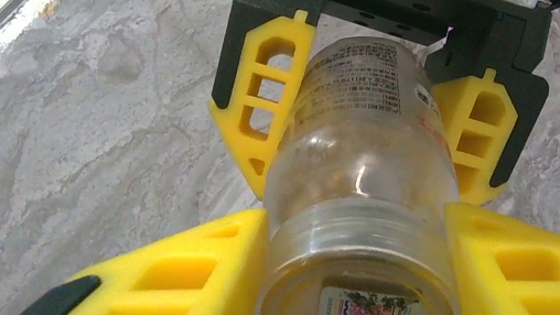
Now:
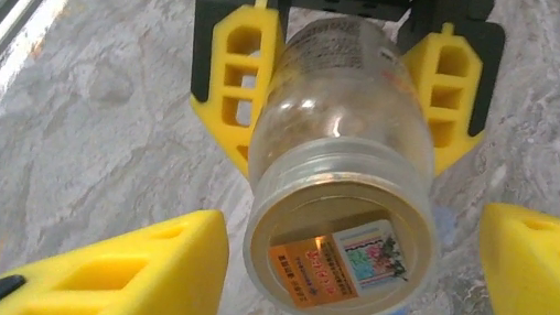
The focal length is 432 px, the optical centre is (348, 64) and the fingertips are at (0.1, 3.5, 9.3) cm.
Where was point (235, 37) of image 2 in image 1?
[266, 46]
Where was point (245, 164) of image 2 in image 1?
[257, 181]
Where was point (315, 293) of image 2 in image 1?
out of view
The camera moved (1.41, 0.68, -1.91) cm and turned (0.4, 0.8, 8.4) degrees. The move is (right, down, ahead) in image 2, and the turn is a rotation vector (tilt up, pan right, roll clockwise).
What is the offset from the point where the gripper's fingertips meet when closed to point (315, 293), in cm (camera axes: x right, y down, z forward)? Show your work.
In image 1: out of view, so can't triangulate
Estimated depth ≈ 9.2 cm
Right of the camera = (x - centre x) · depth / focal length = (315 - 348) · 9.2 / 432 = -0.7 cm
Down from the camera = (y - centre y) · depth / focal length = (293 - 64) · 9.2 / 432 = 4.9 cm
Offset = (right, down, depth) - fingertips = (-0.7, 4.9, 9.2) - (0.1, 3.5, 9.3) = (-0.8, 1.4, -0.1) cm
Between the fingers? maybe
